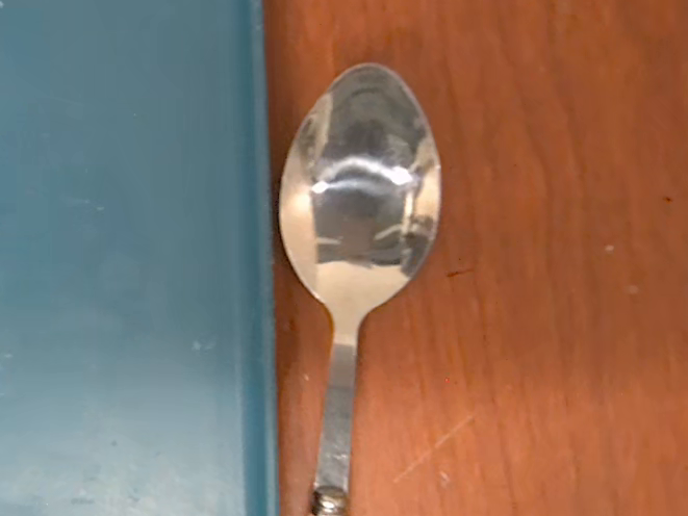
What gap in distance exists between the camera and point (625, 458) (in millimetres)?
174

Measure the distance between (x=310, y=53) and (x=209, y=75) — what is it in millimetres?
25

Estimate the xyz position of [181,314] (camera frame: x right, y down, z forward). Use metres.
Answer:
(-0.041, 0.013, 0.169)

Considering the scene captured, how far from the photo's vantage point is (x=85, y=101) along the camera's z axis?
16.8cm

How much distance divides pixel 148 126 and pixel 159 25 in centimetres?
2.3

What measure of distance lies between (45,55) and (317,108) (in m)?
0.071

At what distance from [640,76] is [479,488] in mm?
93

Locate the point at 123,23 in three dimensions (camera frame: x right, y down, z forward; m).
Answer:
(-0.055, -0.055, 0.168)

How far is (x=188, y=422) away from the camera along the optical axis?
0.557 feet

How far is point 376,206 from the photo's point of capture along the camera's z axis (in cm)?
16.0

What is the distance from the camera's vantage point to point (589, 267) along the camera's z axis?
0.570 feet

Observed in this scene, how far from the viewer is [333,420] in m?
0.168

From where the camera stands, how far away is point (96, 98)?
0.552ft

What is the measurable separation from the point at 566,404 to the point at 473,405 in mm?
20

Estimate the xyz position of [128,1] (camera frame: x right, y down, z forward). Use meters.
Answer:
(-0.054, -0.060, 0.168)

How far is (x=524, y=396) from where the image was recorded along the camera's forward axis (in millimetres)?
174

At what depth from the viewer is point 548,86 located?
173 millimetres

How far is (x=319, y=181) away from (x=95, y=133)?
0.059 meters
